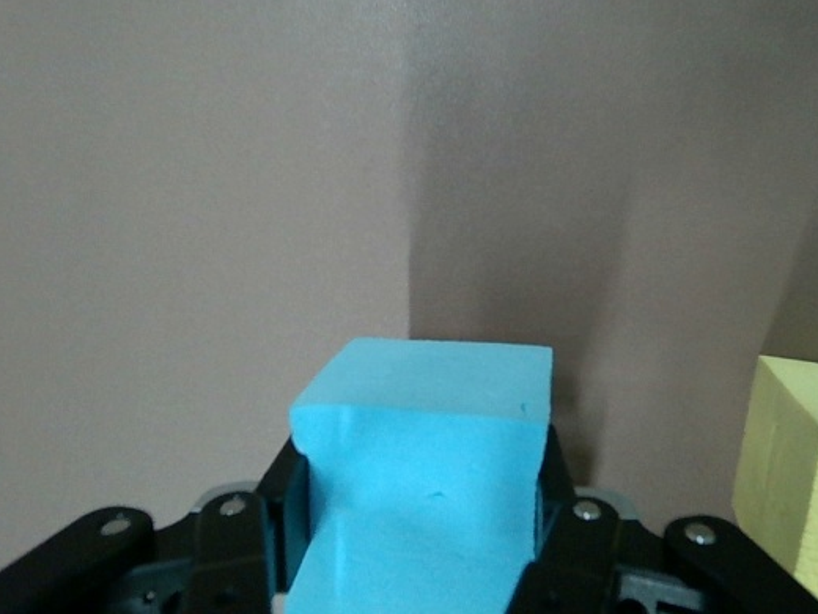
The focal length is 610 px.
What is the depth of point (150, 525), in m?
0.108
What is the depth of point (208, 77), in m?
0.220
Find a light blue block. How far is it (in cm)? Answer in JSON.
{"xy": [422, 433], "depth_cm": 13.1}
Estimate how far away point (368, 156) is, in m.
0.218
